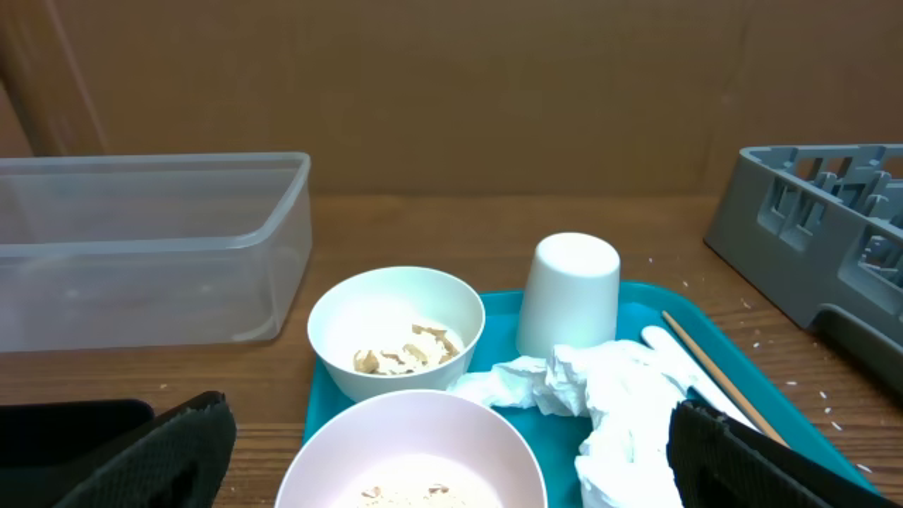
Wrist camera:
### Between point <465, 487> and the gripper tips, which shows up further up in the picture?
the gripper tips

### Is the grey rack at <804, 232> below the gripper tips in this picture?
no

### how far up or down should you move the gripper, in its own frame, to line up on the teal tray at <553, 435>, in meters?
0.15 metres down

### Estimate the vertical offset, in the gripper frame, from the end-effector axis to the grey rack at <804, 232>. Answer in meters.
0.08 metres down

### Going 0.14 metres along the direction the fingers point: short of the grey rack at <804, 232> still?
yes

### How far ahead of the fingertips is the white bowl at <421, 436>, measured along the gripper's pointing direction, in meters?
about 0.11 metres

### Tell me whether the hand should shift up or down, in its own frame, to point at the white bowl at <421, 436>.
down

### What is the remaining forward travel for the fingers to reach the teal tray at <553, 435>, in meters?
about 0.14 metres

